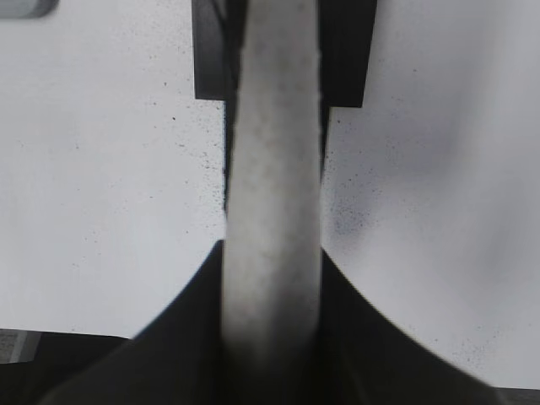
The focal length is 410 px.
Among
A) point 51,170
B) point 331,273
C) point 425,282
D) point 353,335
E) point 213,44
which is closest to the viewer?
point 353,335

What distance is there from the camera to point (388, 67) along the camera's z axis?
0.191 m

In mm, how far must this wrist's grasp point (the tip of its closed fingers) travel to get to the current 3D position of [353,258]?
129

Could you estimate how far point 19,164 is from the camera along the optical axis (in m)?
0.219

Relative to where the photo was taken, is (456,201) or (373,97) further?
(456,201)

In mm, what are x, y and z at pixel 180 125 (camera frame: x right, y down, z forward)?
(-46, -31, 207)

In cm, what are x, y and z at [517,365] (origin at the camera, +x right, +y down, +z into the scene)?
(16.2, 11.8, 27.4)

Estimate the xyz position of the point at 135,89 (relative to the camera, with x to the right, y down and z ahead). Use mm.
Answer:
(-65, -46, 199)

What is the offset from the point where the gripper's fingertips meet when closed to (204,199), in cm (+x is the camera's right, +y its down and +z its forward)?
(-3.5, -1.8, 10.4)

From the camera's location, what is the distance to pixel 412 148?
0.208 m

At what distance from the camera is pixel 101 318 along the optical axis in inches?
10.48

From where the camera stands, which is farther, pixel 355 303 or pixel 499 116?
pixel 499 116

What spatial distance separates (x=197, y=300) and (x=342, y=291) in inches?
1.20

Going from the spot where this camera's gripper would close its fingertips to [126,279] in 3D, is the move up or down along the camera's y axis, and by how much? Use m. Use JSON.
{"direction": "down", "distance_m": 0.031}

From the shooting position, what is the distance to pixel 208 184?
0.725 ft

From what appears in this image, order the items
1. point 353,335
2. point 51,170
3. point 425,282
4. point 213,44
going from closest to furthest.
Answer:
point 353,335, point 213,44, point 51,170, point 425,282

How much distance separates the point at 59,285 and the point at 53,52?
14.0cm

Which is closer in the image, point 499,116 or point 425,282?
point 499,116

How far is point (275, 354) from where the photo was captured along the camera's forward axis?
0.081m

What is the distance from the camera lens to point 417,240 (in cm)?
23.3

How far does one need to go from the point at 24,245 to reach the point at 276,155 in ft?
0.742

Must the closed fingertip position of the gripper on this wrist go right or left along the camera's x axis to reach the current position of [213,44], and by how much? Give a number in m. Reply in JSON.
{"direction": "left", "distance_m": 0.024}

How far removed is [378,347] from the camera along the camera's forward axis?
0.227 feet

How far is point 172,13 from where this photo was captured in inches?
7.24

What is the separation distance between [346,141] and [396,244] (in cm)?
7.0

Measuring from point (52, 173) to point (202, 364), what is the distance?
0.628 ft

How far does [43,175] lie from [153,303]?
9.9 cm
